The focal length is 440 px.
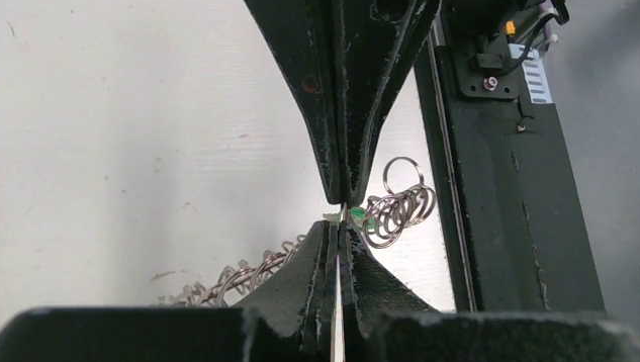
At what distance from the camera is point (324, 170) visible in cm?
14.5

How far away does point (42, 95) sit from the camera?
0.349 meters

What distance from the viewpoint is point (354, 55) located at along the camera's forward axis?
0.356ft

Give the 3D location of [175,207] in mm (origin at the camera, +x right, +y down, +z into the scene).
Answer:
(-111, 21, 344)

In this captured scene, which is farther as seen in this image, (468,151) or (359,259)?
(468,151)

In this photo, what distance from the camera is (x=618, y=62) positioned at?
0.497m

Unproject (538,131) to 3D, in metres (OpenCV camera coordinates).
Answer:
(0.225, -0.050, 0.440)

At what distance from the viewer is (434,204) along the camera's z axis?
0.385 metres

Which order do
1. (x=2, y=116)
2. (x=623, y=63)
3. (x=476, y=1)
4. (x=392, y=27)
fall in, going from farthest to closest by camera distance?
(x=623, y=63) > (x=476, y=1) > (x=2, y=116) > (x=392, y=27)

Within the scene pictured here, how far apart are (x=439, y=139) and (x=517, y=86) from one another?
10.7 cm

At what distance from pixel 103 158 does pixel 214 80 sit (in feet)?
0.358

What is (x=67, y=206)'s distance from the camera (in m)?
0.328

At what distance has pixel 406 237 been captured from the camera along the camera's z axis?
1.230ft

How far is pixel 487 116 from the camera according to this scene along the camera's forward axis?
1.420 feet

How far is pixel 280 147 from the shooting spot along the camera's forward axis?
37.6 centimetres

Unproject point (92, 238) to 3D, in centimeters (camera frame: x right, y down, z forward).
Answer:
(-16.4, 4.1, 32.6)

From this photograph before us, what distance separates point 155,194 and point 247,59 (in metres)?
0.143

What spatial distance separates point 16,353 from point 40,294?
0.330 meters

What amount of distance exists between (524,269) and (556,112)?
17.8cm

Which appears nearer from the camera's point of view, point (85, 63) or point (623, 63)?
point (85, 63)

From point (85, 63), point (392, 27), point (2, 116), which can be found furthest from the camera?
point (85, 63)

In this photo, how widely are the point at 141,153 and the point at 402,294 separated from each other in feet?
1.024

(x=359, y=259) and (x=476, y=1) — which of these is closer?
(x=359, y=259)
